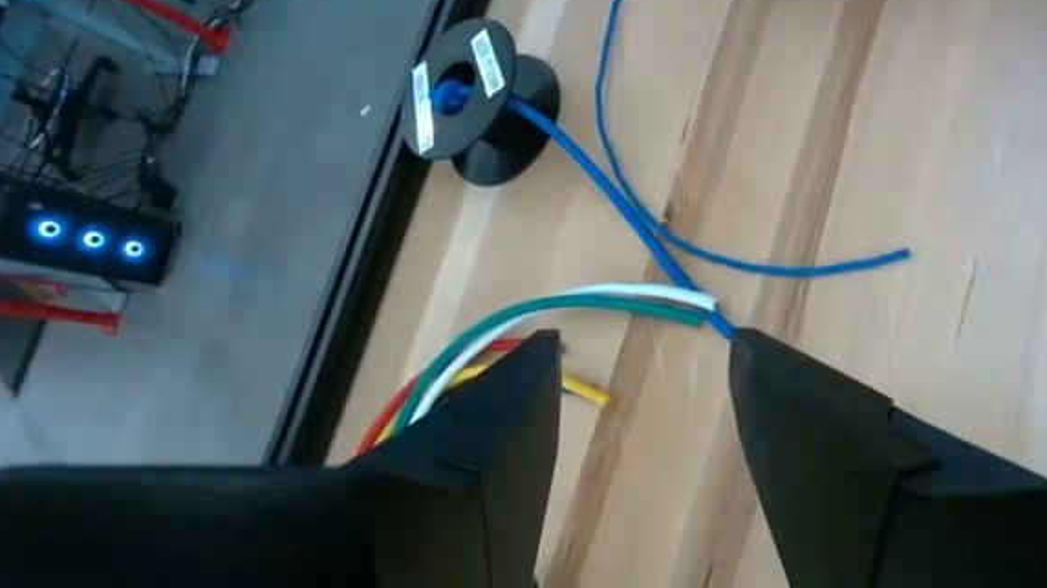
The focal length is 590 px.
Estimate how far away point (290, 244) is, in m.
1.849
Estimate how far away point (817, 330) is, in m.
0.188
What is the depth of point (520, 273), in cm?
25.7
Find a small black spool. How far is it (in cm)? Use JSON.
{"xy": [480, 136], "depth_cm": 24.4}
